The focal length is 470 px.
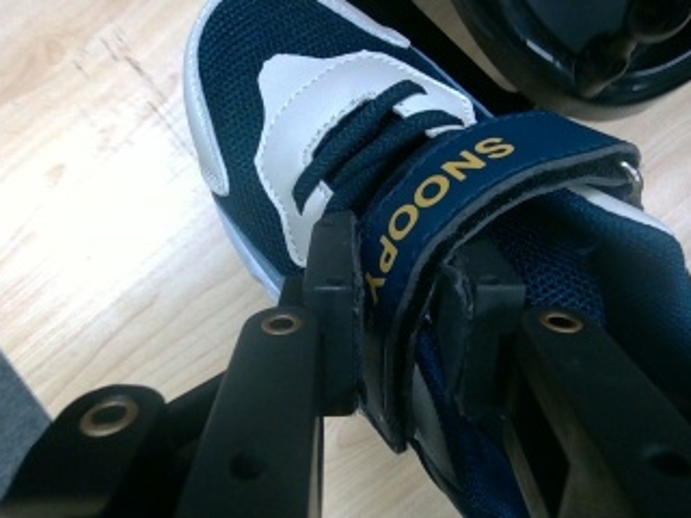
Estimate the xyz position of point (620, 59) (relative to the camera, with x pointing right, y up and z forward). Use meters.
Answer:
(0.088, 0.064, 0.146)

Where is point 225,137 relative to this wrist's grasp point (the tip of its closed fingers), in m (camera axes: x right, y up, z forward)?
(-0.052, 0.042, 0.043)

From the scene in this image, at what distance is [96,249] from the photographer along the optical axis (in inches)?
10.69

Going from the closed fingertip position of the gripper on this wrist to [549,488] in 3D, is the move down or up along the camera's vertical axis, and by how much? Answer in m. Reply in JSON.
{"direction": "down", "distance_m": 0.031}

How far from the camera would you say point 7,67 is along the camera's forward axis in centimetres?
28.0

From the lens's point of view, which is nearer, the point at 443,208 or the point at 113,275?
the point at 443,208

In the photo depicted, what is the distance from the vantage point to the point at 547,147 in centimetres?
9.1

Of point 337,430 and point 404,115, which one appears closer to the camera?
point 404,115

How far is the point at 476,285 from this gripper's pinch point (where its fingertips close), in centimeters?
3.4

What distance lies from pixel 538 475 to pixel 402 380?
0.108ft

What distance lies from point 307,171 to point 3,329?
23.6cm

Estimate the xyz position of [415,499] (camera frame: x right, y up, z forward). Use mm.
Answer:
(39, -134, 259)

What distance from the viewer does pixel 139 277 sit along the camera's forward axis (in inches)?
10.62

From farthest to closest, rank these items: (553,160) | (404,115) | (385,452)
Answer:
(385,452)
(404,115)
(553,160)

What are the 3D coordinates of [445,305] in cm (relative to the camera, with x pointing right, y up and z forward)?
(1.9, -0.9, 9.0)

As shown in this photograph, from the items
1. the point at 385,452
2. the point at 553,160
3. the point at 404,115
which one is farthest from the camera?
the point at 385,452

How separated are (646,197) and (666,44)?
0.130 meters

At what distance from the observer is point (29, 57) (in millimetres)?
280

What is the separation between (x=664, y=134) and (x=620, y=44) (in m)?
0.165

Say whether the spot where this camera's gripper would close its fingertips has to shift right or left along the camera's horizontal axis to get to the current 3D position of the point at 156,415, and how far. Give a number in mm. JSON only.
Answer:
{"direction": "left", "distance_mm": 38}

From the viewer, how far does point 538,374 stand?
0.221 ft

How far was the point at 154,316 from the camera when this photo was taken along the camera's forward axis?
26.8cm

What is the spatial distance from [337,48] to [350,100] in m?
0.031

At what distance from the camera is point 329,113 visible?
0.141 metres

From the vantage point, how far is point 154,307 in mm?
268

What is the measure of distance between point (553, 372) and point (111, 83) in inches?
11.64
